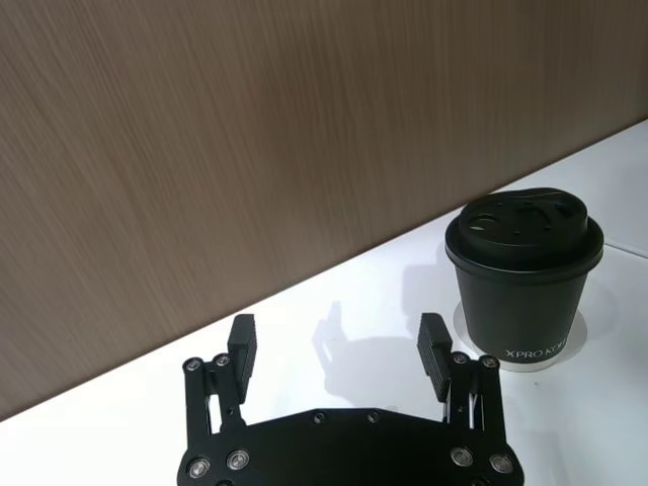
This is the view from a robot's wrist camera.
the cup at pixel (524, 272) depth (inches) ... 8.3
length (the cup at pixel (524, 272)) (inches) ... 4.6
